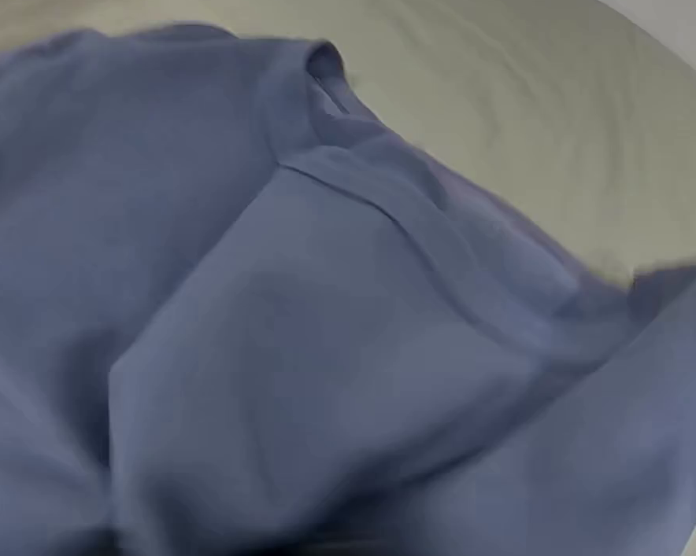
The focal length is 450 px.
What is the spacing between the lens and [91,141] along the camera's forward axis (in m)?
0.172

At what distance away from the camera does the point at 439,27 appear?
1.011 feet

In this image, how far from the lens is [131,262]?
0.149 m

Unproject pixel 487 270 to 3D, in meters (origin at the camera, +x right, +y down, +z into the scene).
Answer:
(0.061, -0.004, 0.190)

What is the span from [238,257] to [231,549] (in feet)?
0.323

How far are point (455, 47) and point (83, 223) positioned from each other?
26.8 centimetres

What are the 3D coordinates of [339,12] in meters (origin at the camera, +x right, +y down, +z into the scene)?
(0.005, -0.184, 0.281)

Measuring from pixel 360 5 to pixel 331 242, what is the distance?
22.7 cm

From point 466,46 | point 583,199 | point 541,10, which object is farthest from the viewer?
point 541,10

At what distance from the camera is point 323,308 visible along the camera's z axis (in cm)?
15.8

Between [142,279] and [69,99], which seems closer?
[142,279]

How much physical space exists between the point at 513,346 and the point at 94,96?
0.718ft

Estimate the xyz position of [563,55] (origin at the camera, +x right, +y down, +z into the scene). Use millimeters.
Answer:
(214, -207, 370)

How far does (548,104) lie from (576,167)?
0.218 feet

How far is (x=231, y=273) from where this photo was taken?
15.2 cm

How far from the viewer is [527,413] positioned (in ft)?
0.525

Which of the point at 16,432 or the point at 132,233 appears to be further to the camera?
the point at 132,233

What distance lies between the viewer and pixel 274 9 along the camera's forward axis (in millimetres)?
262

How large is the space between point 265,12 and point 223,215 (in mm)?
170

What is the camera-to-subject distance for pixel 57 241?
145mm

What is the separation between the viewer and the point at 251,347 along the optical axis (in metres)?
0.140

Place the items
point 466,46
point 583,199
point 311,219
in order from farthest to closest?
point 466,46
point 583,199
point 311,219

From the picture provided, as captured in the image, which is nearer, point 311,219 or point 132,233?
point 132,233
